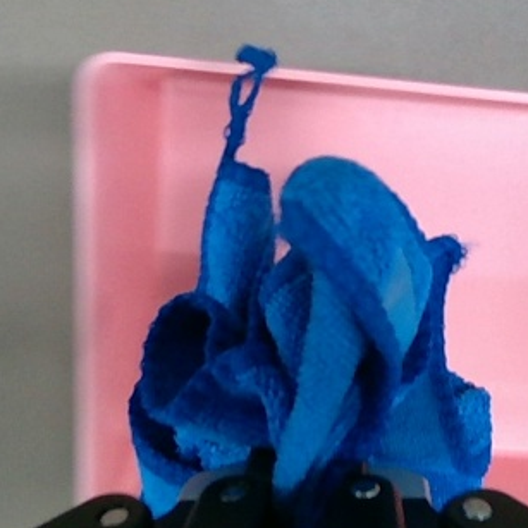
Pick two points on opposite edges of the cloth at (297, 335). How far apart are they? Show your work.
Actual size ~ 8.5 cm
Edges: (176, 296), (487, 396)
Size in the image = sqrt((487 - 176)**2 + (396 - 296)**2) = 327 px
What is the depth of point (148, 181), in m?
0.347
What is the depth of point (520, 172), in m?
0.372
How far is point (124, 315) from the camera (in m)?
0.321
